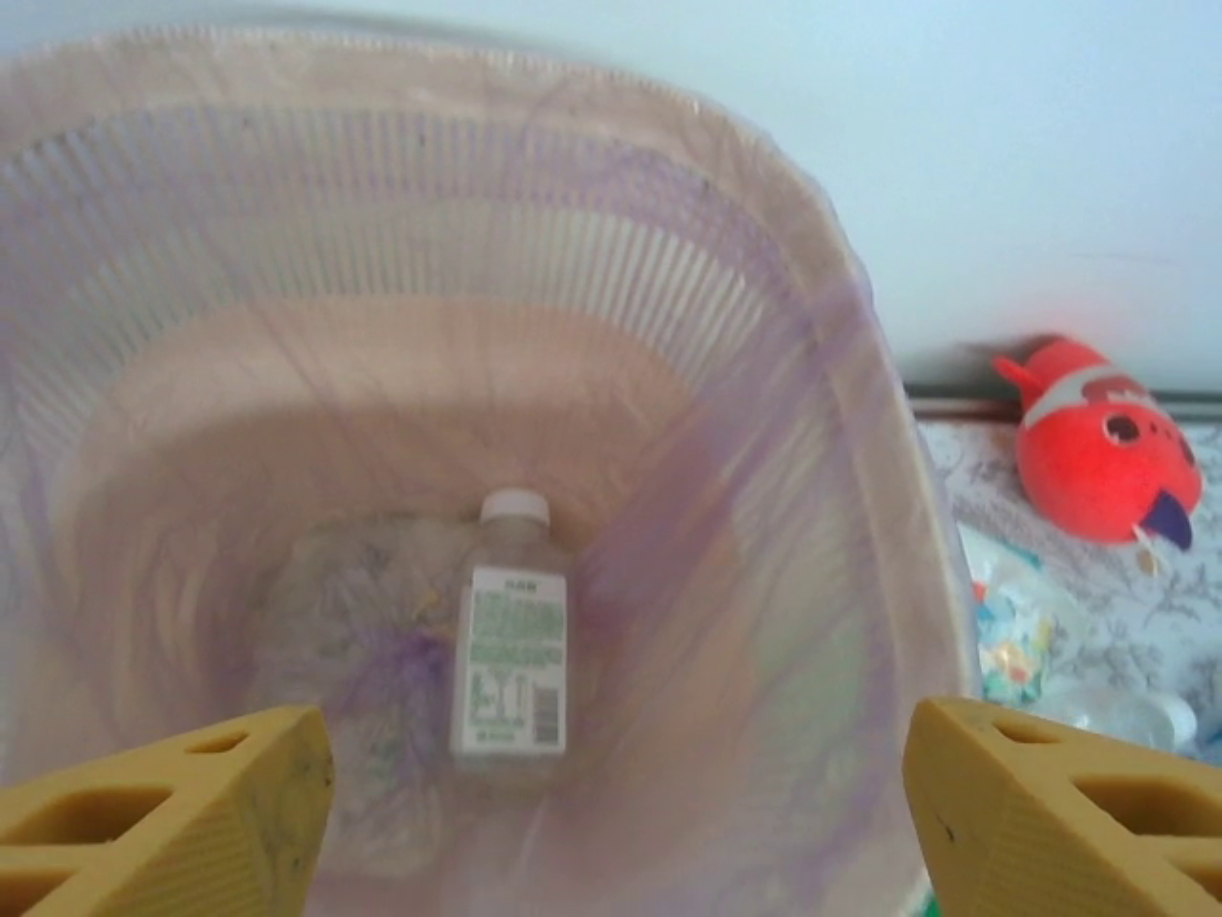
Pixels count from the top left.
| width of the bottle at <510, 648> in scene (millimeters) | 57 |
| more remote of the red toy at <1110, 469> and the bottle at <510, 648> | red toy |
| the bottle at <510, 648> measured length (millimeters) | 146 |
